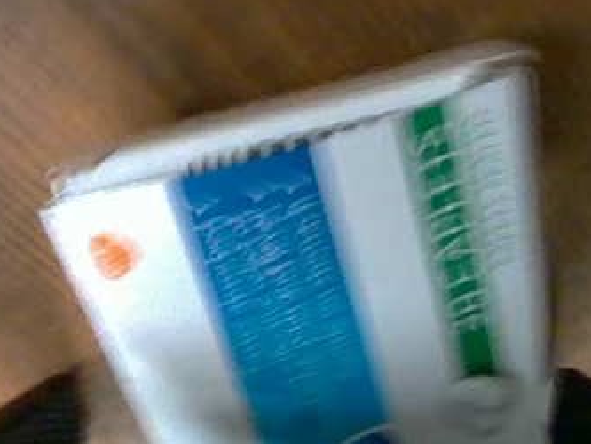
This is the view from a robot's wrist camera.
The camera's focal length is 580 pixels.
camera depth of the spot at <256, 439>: 0.065 m
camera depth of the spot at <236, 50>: 0.082 m
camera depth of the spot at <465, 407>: 0.065 m
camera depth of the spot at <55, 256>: 0.093 m
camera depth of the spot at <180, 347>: 0.062 m
